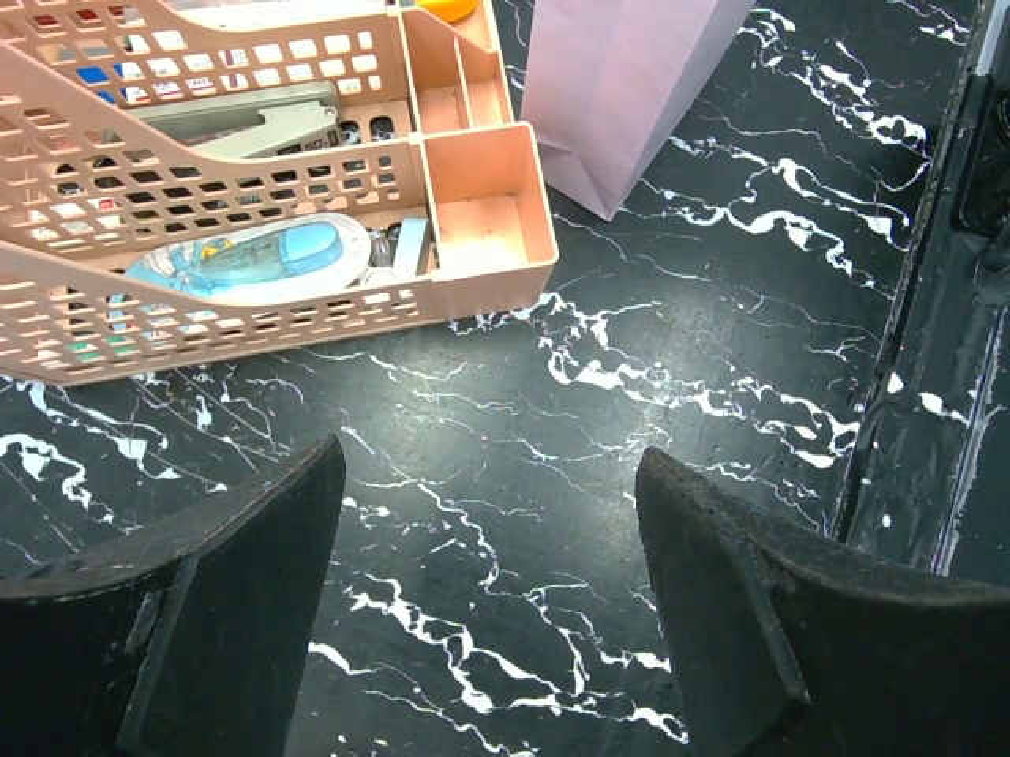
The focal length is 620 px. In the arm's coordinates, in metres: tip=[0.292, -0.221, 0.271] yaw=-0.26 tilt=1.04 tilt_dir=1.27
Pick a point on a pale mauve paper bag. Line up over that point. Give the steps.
Pale mauve paper bag: pixel (619, 70)
Spot straight below the gripper: (462, 478)
Error right in the image ≈ 0.069 m
Error up in the image ≈ 0.194 m
Image right, in the arm's axes = (cos(yaw), sin(yaw)) = (cos(-0.26), sin(-0.26)) = (0.966, -0.257)
Image up, in the arm's axes = (-sin(yaw), cos(yaw)) = (0.257, 0.966)
Move = error right × image right + error up × image up = 0.069 × (0.966, -0.257) + 0.194 × (0.257, 0.966) = (0.117, 0.170) m
New position = tip + move = (0.292, -0.221) + (0.117, 0.170) = (0.409, -0.051) m
Length of the move = √(0.117² + 0.170²) = 0.206 m
Lined up to begin with (within 0.02 m)? 0.206 ≥ 0.02, so no
